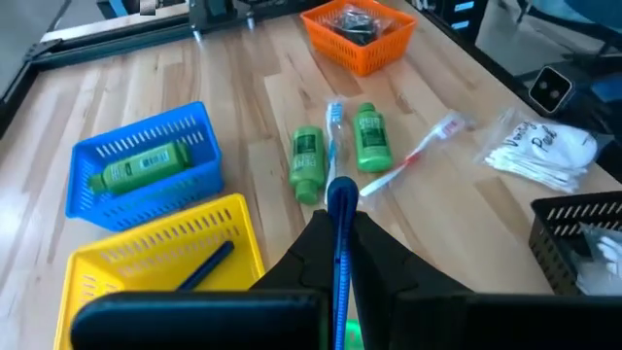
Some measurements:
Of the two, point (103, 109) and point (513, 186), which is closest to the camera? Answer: Point (513, 186).
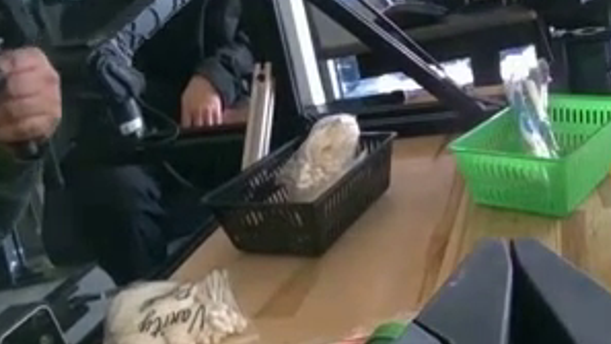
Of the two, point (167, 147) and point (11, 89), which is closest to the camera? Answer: Point (11, 89).
